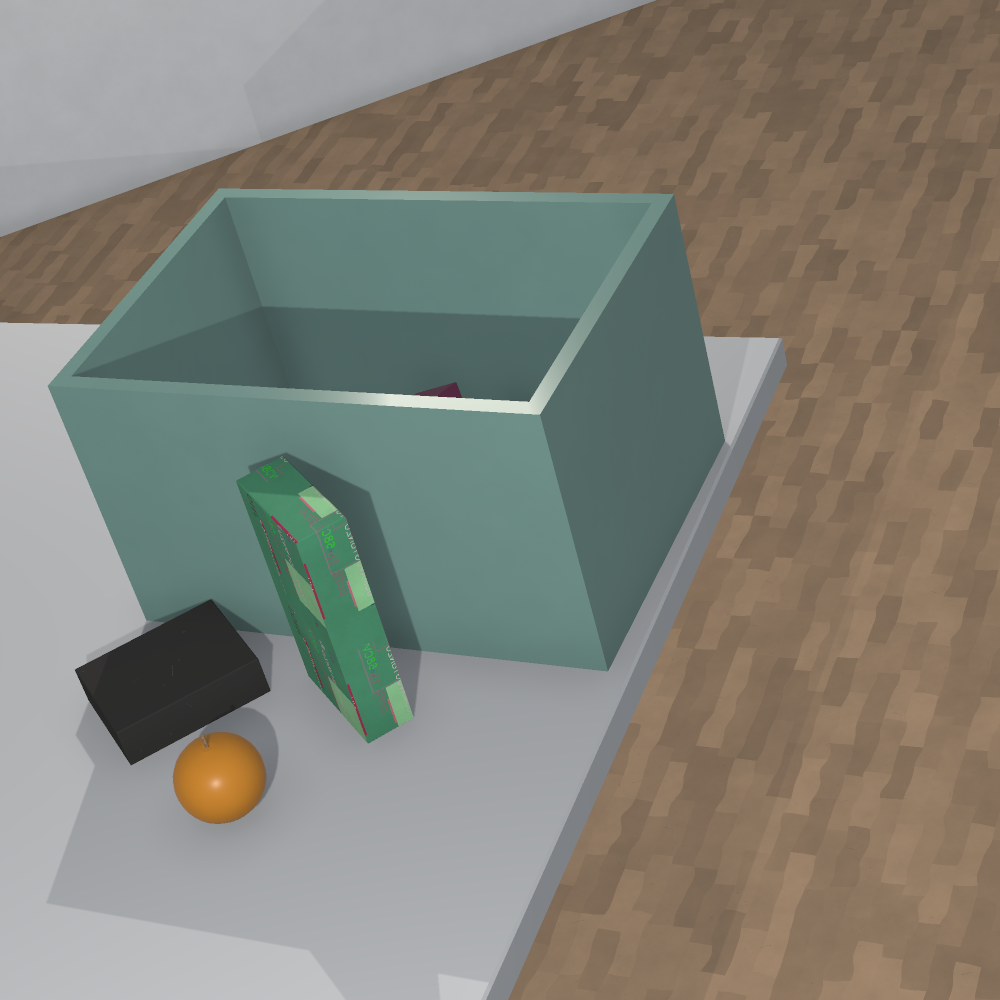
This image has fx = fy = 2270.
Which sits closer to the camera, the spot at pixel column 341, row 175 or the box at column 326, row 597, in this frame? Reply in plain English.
Depth-wise, of the spot at pixel column 341, row 175 and the box at column 326, row 597, the nearer is the box at column 326, row 597.
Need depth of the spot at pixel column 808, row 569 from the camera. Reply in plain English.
The distance between the lens and the spot at pixel column 808, row 569 is 2.76 m.
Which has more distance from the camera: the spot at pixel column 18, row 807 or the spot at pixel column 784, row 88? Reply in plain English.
Measured from the camera, the farther of the spot at pixel column 784, row 88 and the spot at pixel column 18, row 807 is the spot at pixel column 784, row 88.
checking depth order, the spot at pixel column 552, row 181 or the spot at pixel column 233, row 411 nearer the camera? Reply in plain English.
Out of the spot at pixel column 552, row 181 and the spot at pixel column 233, row 411, closest to the camera is the spot at pixel column 233, row 411.
